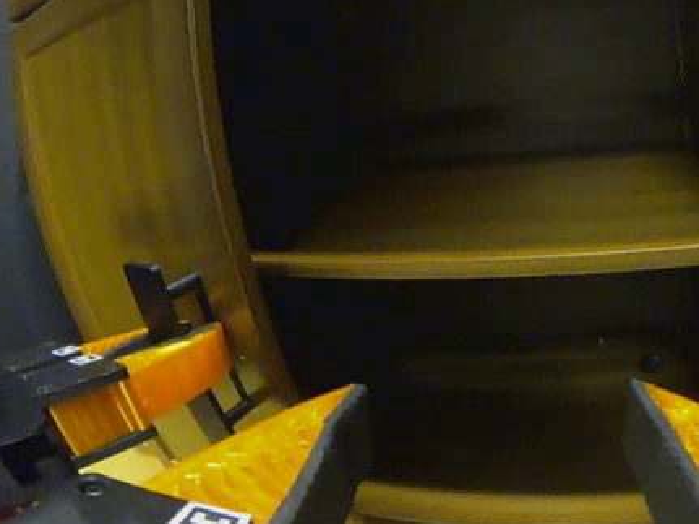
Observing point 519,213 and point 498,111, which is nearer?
point 519,213

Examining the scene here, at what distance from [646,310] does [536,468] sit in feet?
0.898

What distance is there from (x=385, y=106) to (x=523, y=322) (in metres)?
0.347

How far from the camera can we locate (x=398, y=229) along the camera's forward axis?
0.342m

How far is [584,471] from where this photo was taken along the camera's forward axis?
1.356 feet

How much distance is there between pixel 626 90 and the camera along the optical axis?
460 mm

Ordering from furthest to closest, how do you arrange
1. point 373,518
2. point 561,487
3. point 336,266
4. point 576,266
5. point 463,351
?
1. point 463,351
2. point 373,518
3. point 561,487
4. point 336,266
5. point 576,266

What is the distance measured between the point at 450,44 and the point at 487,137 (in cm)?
12.6

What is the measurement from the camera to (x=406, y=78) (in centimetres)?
55.1

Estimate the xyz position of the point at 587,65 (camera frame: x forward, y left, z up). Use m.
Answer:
(0.464, -0.244, 0.233)

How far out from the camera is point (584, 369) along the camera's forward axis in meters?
0.555

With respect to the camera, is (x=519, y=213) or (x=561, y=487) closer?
(x=519, y=213)

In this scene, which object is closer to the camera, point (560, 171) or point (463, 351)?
point (560, 171)

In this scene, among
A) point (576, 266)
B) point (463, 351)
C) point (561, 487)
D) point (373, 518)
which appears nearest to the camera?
point (576, 266)

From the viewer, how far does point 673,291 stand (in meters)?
0.532

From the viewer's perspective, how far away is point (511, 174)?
1.402 feet

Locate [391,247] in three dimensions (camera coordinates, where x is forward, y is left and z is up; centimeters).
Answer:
(30.8, -2.5, 1.0)

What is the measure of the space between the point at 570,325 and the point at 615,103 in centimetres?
31.7

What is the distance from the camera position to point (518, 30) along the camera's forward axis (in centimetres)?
47.6

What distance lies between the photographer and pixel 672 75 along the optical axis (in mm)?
433

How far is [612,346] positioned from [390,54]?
482 mm

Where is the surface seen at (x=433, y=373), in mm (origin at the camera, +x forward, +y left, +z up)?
(626, -97, -158)

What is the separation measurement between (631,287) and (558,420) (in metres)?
0.207
